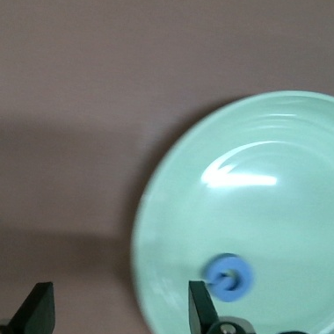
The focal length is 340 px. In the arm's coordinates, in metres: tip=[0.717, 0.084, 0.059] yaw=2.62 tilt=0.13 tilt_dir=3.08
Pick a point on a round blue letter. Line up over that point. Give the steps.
Round blue letter: pixel (228, 278)
Where the gripper would land: (114, 257)
Offset right in the picture ≈ 0.076 m
Offset up in the picture ≈ -0.016 m
Picture right, in the arm's axes = (cos(yaw), sin(yaw)) = (cos(2.62), sin(2.62)) = (-0.867, 0.498)
Picture up, in the arm's axes = (-sin(yaw), cos(yaw)) = (-0.498, -0.867)
Move = offset right × picture right + offset up × picture up = 0.076 × (-0.867, 0.498) + (-0.016) × (-0.498, -0.867) = (-0.058, 0.052) m
Goal = tip + move = (0.717, 0.084) + (-0.058, 0.052) = (0.659, 0.136) m
Length of the move = √((-0.058)² + 0.052²) = 0.078 m
Lined up to begin with (within 0.02 m)? 0.078 ≥ 0.02, so no
